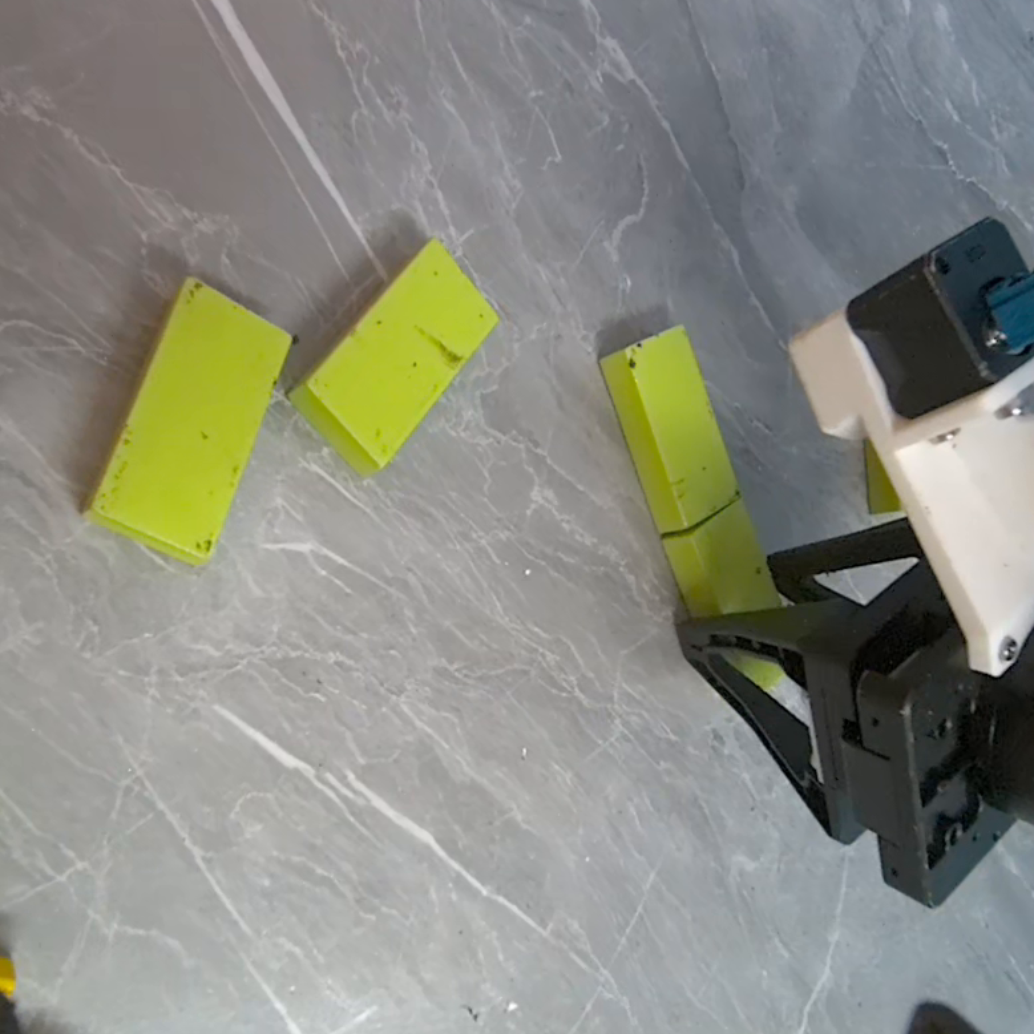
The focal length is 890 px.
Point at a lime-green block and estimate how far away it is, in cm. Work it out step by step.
Position in the image: (158, 501)
Edge pixels: (144, 543), (243, 308)
Apparent size = √((243 − 144)² + (543 − 308)²) = 255 px
Real size ≈ 6.0 cm
Distance from the camera = focal length × real size / apparent size = 890 × 6.0 / 255 = 20.9 cm
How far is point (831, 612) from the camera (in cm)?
26.3
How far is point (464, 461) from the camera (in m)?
0.27
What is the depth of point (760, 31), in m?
0.36
